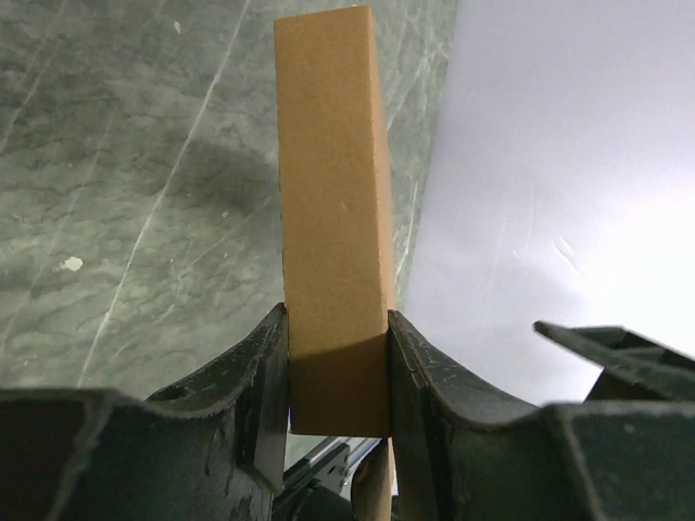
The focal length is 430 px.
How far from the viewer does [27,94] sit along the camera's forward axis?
16.8 cm

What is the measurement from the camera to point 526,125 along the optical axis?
1.924 feet

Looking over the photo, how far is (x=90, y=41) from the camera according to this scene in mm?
184

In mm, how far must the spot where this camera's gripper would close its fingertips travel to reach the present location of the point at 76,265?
139

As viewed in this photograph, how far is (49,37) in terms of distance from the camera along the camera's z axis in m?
0.171

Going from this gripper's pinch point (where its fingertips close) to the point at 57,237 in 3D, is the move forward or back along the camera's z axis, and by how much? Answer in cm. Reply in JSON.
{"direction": "forward", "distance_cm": 4.0}

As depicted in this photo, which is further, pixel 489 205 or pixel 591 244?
pixel 489 205

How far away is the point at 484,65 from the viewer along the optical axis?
1.996 ft

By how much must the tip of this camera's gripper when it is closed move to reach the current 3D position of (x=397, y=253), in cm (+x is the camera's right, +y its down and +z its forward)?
(6.7, -3.2, 41.7)

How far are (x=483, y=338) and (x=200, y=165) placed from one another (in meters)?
0.507

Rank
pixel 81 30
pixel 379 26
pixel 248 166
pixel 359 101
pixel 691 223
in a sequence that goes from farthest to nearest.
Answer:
pixel 691 223 → pixel 379 26 → pixel 248 166 → pixel 81 30 → pixel 359 101

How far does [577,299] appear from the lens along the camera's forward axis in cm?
56.8

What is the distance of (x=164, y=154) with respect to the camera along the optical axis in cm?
22.8

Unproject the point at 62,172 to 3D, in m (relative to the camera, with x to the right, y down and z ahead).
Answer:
(-0.125, -0.040, 0.186)

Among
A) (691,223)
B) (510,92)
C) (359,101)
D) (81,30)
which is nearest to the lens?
(359,101)

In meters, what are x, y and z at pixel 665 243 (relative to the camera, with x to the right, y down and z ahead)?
(0.393, -0.024, 0.519)

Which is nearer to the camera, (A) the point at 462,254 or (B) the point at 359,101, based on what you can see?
(B) the point at 359,101

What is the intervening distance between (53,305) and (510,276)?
21.85 inches

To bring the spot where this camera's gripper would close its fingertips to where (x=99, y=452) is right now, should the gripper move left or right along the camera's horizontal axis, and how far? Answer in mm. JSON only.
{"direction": "left", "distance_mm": 23}

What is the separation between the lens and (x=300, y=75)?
5.00 inches

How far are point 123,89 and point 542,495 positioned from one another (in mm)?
230

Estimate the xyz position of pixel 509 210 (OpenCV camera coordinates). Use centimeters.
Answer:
(23.2, -7.6, 60.2)

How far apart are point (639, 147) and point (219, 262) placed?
0.532 meters

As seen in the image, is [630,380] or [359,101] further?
[630,380]

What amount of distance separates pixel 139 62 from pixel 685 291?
61.3cm

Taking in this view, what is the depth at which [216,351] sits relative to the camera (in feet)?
0.973

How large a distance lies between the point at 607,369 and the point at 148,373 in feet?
0.804
